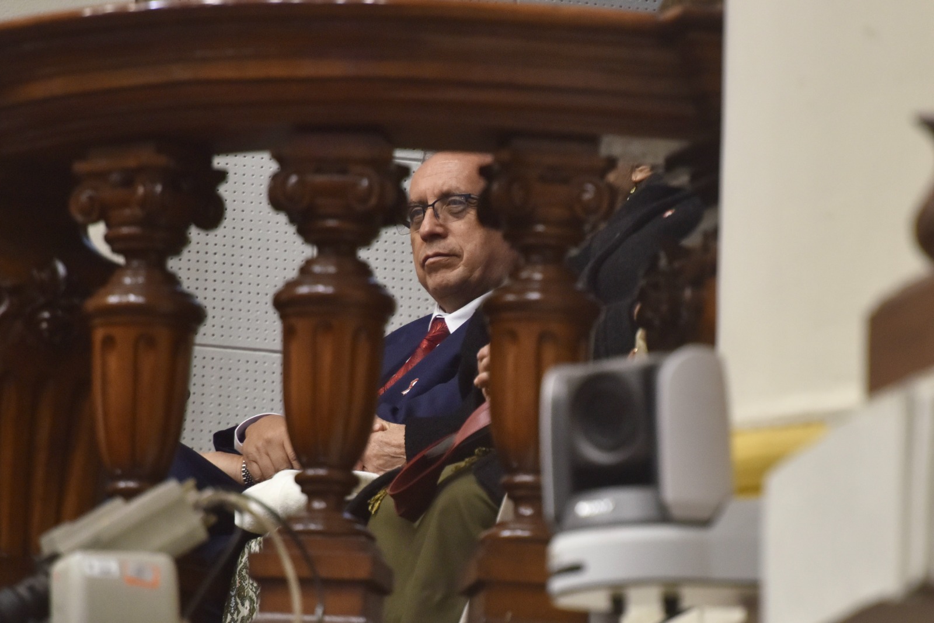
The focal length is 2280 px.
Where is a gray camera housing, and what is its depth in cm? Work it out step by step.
Pixel: (635, 441)
Endpoints: (542, 471), (727, 411)
Span in pixels = √((727 − 542)² + (471 − 411)²) = 194 px
Physical span ≈ 16.6 cm
Depth = focal length × physical span / span in pixels = 2280 × 16.6 / 194 = 195.1 cm
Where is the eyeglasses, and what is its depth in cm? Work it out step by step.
Pixel: (440, 210)
Endpoints: (399, 225), (479, 198)
Span in pixels = √((479 − 399)² + (225 − 198)²) = 84 px
Physical span ≈ 13.6 cm
Depth = focal length × physical span / span in pixels = 2280 × 13.6 / 84 = 369.1 cm
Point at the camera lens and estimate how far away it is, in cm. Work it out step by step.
Pixel: (611, 418)
Endpoints: (598, 373), (623, 460)
Span in pixels = √((623 − 598)² + (460 − 373)²) = 91 px
Physical span ≈ 7.8 cm
Depth = focal length × physical span / span in pixels = 2280 × 7.8 / 91 = 195.4 cm
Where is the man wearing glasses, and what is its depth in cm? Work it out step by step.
Pixel: (421, 340)
Endpoints: (250, 483), (488, 158)
Span in pixels = √((488 − 250)² + (483 − 158)²) = 403 px
Physical span ≈ 63.5 cm
Depth = focal length × physical span / span in pixels = 2280 × 63.5 / 403 = 359.3 cm
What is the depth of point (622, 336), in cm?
284.2
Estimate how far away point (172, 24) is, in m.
2.222
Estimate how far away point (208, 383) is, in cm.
430.9
